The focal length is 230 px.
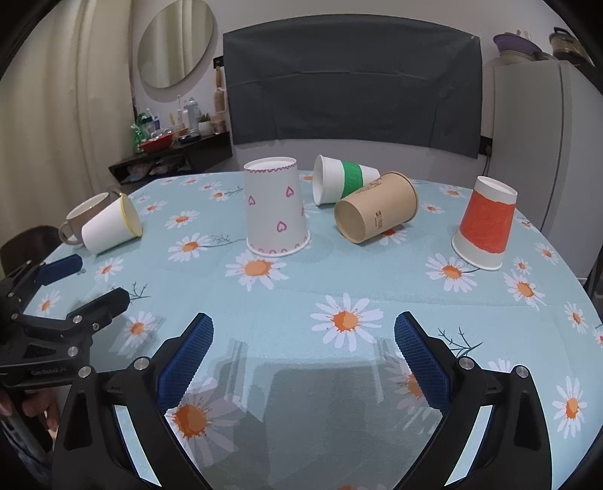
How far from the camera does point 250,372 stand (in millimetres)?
137

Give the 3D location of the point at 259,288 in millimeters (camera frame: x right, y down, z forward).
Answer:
(-37, 33, 204)

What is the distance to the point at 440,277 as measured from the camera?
0.656 feet

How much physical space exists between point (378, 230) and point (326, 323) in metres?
0.126

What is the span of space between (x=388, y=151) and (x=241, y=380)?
99.8cm

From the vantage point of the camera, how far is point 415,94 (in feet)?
2.303

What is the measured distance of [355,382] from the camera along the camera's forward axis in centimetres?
12.7

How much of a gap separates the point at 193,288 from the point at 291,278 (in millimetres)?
95

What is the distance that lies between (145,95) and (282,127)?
942 millimetres

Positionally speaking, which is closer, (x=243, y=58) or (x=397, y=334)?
(x=397, y=334)

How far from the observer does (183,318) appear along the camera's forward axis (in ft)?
0.574

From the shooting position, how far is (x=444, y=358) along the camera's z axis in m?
0.069

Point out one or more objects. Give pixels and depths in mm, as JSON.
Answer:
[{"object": "green-banded cup", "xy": [345, 180], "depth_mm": 306}, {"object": "red cup", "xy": [486, 224], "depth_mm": 188}, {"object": "brown cup", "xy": [377, 218], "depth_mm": 231}, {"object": "heart-patterned cup", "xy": [276, 211], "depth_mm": 222}]

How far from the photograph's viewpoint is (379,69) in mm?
682

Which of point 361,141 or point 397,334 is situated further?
point 361,141

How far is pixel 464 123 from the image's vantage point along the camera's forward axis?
698 millimetres

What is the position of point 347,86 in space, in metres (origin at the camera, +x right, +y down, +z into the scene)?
(0.191, -0.675, 0.758)

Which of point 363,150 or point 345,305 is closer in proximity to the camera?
point 345,305
